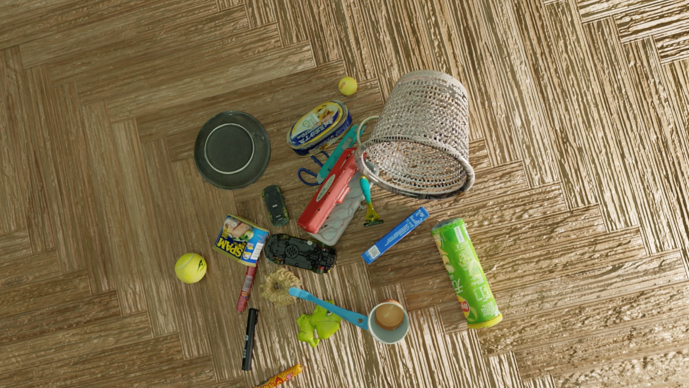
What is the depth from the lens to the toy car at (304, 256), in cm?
105.5
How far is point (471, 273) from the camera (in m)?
0.963
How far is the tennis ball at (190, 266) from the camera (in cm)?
107.0
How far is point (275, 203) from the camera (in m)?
1.053
